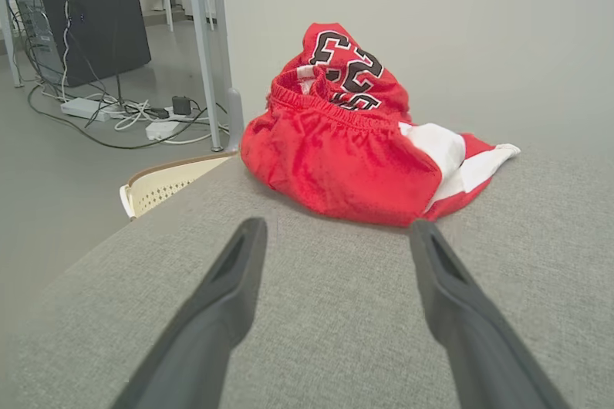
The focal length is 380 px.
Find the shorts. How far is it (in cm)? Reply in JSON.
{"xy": [351, 146], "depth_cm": 30.9}
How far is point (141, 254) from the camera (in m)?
0.268
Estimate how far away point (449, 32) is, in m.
0.719
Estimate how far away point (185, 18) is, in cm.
285.5
